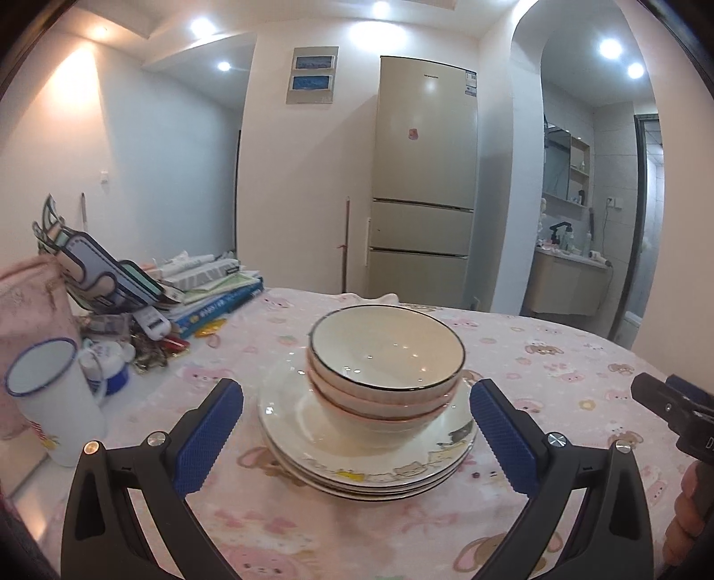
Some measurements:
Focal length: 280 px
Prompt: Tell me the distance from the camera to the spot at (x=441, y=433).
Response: That's 8.6 inches.

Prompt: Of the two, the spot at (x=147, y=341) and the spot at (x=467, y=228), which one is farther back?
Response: The spot at (x=467, y=228) is the farther one.

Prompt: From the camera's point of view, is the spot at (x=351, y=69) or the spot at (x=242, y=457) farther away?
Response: The spot at (x=351, y=69) is farther.

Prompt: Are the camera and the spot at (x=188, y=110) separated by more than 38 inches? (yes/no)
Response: yes

